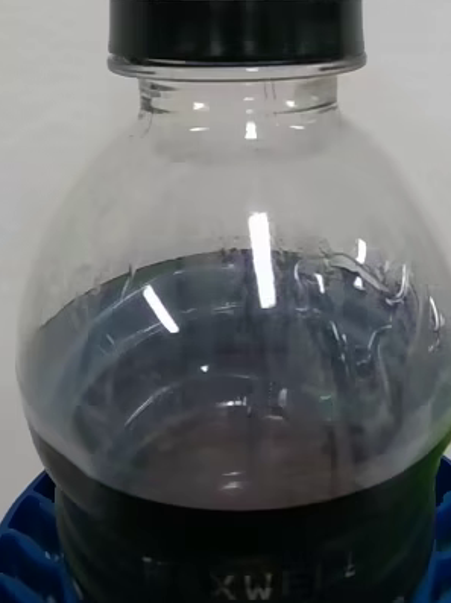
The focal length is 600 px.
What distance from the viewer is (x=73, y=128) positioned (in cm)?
16.1

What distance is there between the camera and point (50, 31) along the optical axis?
0.15 m

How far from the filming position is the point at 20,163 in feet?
0.54

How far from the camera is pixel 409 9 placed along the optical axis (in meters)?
0.16

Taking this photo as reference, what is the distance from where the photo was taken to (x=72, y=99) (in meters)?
0.16

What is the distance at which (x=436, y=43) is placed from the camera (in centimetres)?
16.2

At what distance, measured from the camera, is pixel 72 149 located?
0.16 metres

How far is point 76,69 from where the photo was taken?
15.6 cm
